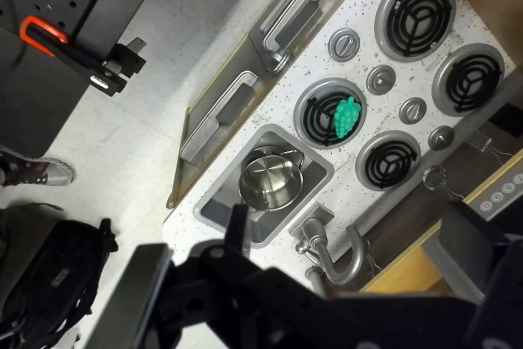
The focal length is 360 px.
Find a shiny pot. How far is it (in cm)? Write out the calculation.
Location: (270, 183)
Opposite edges: (238, 182), (302, 182)
Size in the image = 302 − 238 = 64 px
Actual size ≈ 12.9 cm
Distance from the camera = focal length × actual size ÷ size in the image = 360 × 12.9 ÷ 64 = 72.6 cm
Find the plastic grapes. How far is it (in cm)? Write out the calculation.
Location: (346, 117)
Opposite edges: (339, 138), (352, 96)
Size in the image = √((352 − 339)² + (138 − 96)²) = 44 px
Actual size ≈ 7.9 cm
Distance from the camera = focal length × actual size ÷ size in the image = 360 × 7.9 ÷ 44 = 64.6 cm
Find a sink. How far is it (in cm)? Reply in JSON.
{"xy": [219, 202], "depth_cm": 72.2}
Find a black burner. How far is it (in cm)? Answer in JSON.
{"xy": [315, 118], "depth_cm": 63.2}
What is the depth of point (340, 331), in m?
0.078
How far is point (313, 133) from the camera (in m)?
0.645
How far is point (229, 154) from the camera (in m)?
0.649
